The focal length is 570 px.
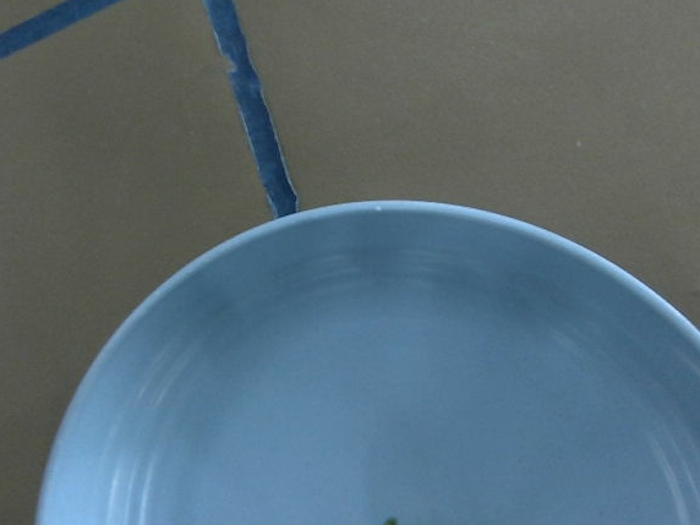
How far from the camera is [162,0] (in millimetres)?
197

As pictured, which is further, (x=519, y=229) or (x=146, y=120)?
(x=146, y=120)

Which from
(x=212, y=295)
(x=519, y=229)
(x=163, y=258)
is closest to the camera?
(x=519, y=229)

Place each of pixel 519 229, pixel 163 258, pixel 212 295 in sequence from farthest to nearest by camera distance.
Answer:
pixel 163 258 → pixel 212 295 → pixel 519 229

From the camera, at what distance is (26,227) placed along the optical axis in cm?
20.2

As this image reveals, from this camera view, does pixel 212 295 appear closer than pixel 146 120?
Yes

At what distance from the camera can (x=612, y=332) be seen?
6.00 inches

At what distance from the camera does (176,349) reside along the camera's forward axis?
17.1 centimetres

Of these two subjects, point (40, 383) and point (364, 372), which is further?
point (40, 383)

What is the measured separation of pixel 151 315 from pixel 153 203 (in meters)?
0.048

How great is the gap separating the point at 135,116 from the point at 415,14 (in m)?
0.101

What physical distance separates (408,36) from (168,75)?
0.083 metres

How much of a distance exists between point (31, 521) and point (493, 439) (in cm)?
15.9

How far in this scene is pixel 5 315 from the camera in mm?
201

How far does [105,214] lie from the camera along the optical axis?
7.73 inches

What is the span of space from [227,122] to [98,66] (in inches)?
2.15

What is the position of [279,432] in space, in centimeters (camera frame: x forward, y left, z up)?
(17.5, 2.2, -5.3)

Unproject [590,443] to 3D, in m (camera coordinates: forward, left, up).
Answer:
(0.159, -0.067, -0.050)

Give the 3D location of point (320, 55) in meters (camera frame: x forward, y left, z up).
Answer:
(0.186, 0.010, 0.068)

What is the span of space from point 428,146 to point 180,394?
0.110m

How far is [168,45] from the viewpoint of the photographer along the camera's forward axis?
196 millimetres

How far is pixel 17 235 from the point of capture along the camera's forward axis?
202 mm

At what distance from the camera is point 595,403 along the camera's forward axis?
158 millimetres
